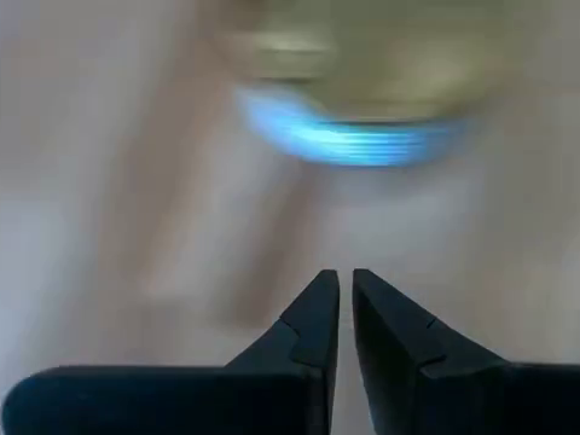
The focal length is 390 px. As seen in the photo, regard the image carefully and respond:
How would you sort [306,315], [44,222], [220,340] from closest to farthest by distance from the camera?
[306,315] → [220,340] → [44,222]

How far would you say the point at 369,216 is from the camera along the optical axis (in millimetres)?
128

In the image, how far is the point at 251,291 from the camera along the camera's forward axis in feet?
0.421

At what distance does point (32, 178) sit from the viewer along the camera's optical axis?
15.4 cm

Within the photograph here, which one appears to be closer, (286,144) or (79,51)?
(286,144)

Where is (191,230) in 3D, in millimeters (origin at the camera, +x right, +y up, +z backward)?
(-34, -4, -138)

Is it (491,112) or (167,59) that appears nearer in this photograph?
(491,112)

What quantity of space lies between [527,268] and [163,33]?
0.530 feet

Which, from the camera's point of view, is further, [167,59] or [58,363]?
[167,59]

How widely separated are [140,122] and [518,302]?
0.146 metres

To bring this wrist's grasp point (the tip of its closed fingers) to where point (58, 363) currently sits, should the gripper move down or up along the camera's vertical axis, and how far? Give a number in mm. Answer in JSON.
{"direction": "down", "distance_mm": 28}

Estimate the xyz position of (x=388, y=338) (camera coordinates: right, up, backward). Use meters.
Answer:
(0.018, -0.023, -0.071)

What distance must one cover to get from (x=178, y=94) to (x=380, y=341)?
0.399 ft

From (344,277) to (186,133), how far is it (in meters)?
0.079

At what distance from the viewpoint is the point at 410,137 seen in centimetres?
13.3

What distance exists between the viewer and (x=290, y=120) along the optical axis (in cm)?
14.2

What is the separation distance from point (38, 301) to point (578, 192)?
0.185 metres

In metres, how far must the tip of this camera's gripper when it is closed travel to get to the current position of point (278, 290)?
0.027

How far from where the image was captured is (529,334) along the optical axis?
0.111 metres

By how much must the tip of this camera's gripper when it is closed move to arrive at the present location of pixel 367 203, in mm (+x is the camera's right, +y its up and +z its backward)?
(9, 25, -21)

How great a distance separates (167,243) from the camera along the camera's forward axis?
13.8 centimetres

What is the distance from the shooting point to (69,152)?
15.5 cm

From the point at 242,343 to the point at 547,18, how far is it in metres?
0.157

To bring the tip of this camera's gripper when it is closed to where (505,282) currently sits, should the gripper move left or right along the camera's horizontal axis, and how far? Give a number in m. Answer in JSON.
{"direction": "right", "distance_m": 0.050}

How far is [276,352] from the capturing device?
0.062 m

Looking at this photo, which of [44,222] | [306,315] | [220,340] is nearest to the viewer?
[306,315]

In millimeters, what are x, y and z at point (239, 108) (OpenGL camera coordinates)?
(-18, 41, -148)
